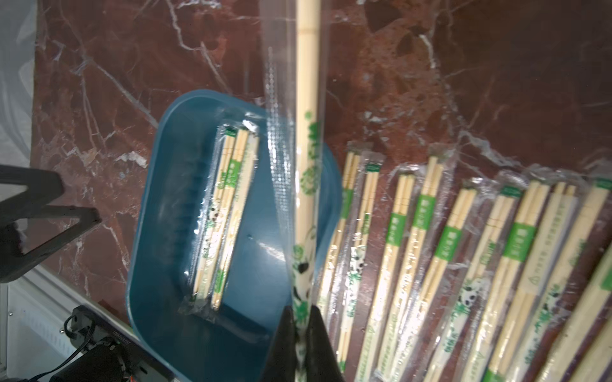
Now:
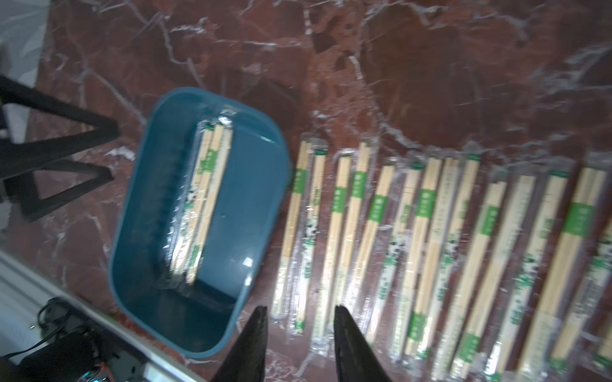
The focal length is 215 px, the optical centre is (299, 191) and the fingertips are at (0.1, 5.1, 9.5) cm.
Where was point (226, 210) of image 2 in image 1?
[253, 231]
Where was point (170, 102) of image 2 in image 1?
[182, 109]
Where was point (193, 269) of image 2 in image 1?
[218, 295]
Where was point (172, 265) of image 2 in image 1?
[195, 288]
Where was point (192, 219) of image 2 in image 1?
[215, 239]
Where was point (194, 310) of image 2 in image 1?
[220, 337]
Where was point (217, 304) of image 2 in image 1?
[247, 333]
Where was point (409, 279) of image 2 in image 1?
[486, 332]
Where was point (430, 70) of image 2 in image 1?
[545, 53]
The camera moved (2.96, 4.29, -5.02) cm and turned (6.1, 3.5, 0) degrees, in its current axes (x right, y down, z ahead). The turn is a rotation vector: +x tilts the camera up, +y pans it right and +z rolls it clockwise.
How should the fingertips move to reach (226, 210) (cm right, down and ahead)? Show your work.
Same point in image 1: (253, 231)
Lens distortion: small
Corrected for the turn = (253, 231) rotated by (-6.1, -3.5, 0) degrees = (238, 256)
Shift in y = 256 - 210 = 46 px
Pixels from centre = 256 - 191 = 65 px
Depth = (focal length · move down - pixels from centre · move ahead) / shift = (215 · 4.29 - 65 · (-5.02)) / 46 = (922.35 - (-326.3)) / 46 = 1248.65 / 46 = 27.1 cm
Right of the camera ≈ -9.2 cm
Down from the camera ≈ 2.1 cm
Offset = (right, down, depth) - fingertips = (-9.2, 2.1, 27.1) - (0.1, 5.1, 9.5) = (-9.3, -3.0, 17.6) cm
Between the fingers? no
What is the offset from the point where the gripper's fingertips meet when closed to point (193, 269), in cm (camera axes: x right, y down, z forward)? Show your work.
Same point in image 1: (218, 295)
Lens distortion: small
Corrected for the turn = (218, 295) rotated by (-6.1, -3.5, 0) degrees = (197, 328)
Shift in y = 328 - 269 = 59 px
Pixels from centre = 328 - 191 = 137 px
Depth = (focal length · move down - pixels from centre · move ahead) / shift = (215 · 4.29 - 137 · (-5.02)) / 59 = (922.35 - (-687.74)) / 59 = 1610.09 / 59 = 27.3 cm
Right of the camera ≈ -13.4 cm
Down from the camera ≈ 9.2 cm
Offset = (right, down, depth) - fingertips = (-13.4, 9.2, 27.3) - (0.1, 5.1, 9.5) = (-13.5, 4.1, 17.8) cm
Between the fingers? no
